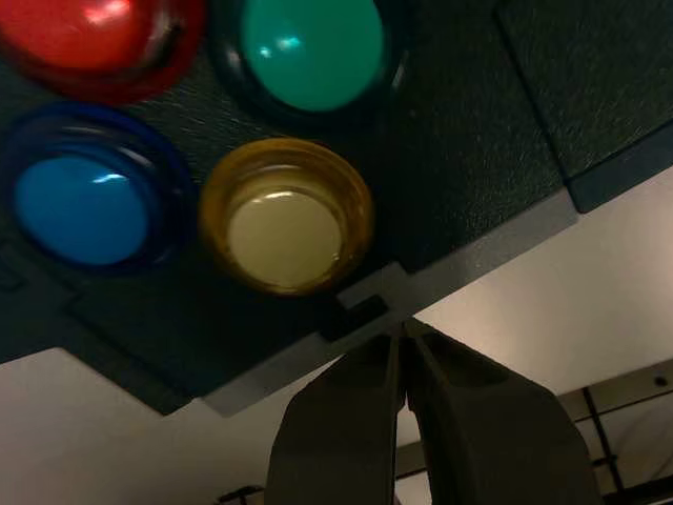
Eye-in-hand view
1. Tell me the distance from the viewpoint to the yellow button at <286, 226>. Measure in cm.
8.2
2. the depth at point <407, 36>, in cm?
7.2
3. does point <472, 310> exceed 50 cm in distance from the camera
no
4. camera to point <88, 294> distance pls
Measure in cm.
9.6
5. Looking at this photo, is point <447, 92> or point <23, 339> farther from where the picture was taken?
point <23, 339>
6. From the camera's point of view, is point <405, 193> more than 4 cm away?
yes
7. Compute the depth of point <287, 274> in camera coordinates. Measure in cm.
8.6
